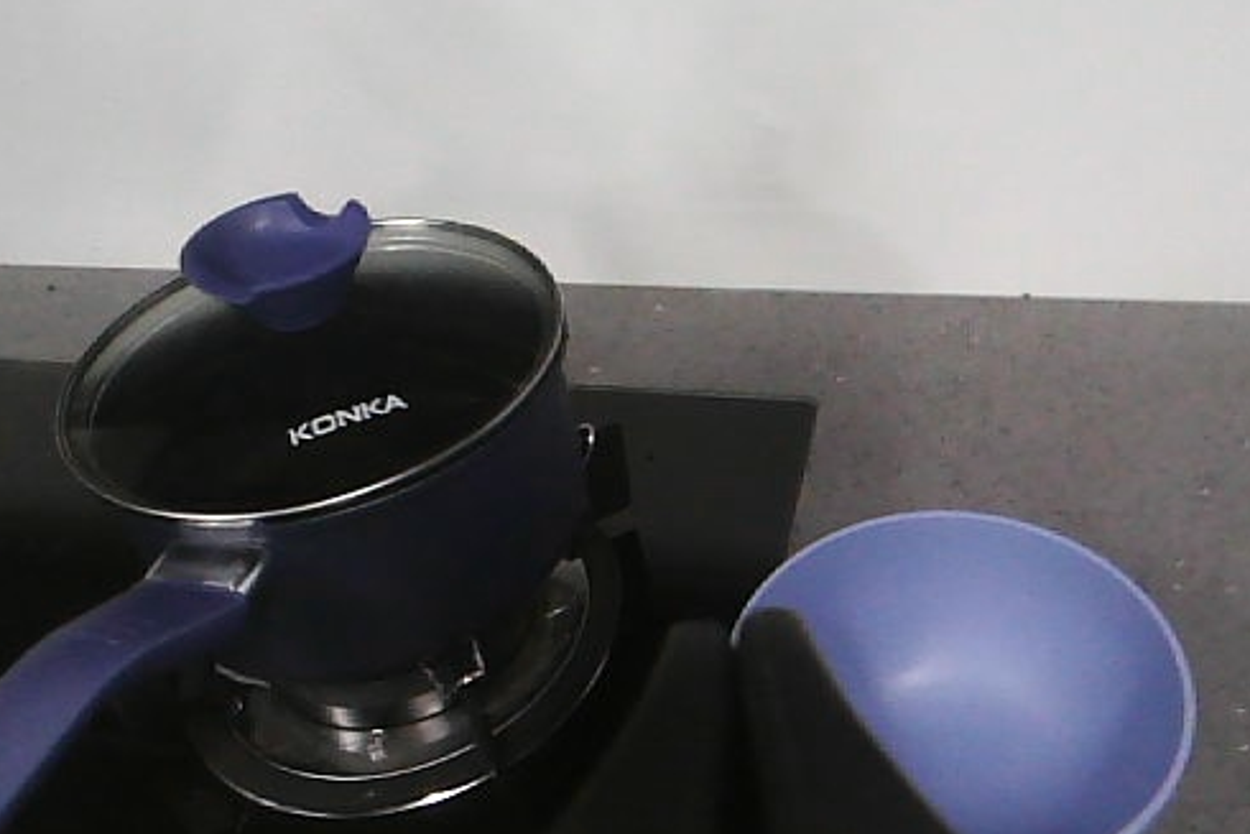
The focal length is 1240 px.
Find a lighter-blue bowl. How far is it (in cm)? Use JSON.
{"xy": [978, 687], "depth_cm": 46.7}
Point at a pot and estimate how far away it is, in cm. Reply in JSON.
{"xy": [406, 524], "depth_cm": 39.2}
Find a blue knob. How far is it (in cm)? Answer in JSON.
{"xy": [279, 258], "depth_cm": 40.7}
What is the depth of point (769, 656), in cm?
10.3
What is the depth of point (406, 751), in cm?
47.0
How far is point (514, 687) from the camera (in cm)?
48.7
